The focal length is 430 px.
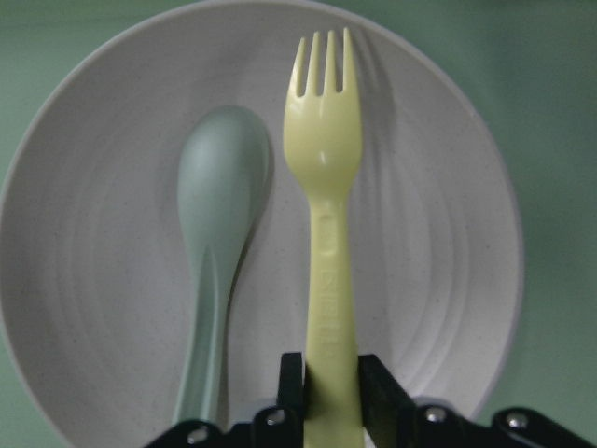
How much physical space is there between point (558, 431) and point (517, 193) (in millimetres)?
104

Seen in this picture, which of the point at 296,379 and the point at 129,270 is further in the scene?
the point at 129,270

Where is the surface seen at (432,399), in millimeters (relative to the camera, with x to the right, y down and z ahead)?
(52, 68, 169)

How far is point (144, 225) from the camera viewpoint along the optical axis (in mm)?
183

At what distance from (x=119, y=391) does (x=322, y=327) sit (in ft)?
0.31

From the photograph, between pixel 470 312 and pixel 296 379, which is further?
pixel 470 312

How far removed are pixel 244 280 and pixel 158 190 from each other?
0.05m

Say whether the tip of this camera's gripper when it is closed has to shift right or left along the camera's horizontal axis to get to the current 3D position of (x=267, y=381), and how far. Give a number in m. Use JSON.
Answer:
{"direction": "left", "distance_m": 0.026}

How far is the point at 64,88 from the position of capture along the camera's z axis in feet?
0.54

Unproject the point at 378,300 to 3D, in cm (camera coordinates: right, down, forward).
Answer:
(3.3, 3.1, 18.0)

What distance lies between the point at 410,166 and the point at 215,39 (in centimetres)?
9.2

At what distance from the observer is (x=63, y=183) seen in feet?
0.58

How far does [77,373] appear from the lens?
0.18m

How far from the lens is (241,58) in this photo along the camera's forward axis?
0.569 feet

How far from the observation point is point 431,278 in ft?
0.58

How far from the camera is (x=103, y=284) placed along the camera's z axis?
183 mm

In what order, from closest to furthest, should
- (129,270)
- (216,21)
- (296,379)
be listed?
(296,379) < (216,21) < (129,270)

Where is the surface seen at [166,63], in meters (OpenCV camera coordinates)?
(-0.052, -0.064, 0.171)

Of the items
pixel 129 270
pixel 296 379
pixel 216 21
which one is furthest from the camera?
pixel 129 270

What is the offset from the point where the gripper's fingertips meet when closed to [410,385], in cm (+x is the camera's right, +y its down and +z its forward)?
(3.3, 0.7, 1.5)

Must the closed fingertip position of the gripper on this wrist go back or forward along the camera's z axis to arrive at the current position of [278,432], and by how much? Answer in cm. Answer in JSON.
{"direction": "back", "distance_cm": 5.5}

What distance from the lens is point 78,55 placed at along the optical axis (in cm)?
18.7

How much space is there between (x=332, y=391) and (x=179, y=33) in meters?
0.14

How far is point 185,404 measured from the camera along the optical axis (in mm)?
180

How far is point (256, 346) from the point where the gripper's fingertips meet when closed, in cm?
3.6

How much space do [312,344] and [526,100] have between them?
0.433 ft

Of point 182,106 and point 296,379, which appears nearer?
point 296,379
